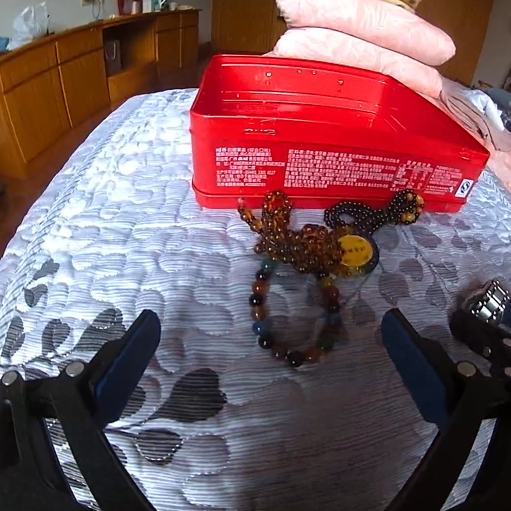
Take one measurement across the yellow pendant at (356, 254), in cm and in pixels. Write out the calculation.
Actual size ≈ 2.1 cm
Endpoints: (354, 234), (358, 267)
Apparent size = √((358 − 354)² + (267 − 234)²) = 33 px
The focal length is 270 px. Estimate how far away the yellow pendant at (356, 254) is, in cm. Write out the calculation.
Distance from the camera = focal length × actual size / apparent size = 270 × 2.1 / 33 = 17.2 cm
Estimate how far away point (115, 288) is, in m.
0.135
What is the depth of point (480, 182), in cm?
27.4
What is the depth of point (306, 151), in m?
0.159
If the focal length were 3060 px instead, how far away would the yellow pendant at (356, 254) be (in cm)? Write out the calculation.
Distance from the camera = focal length × actual size / apparent size = 3060 × 2.1 / 33 = 194.7 cm
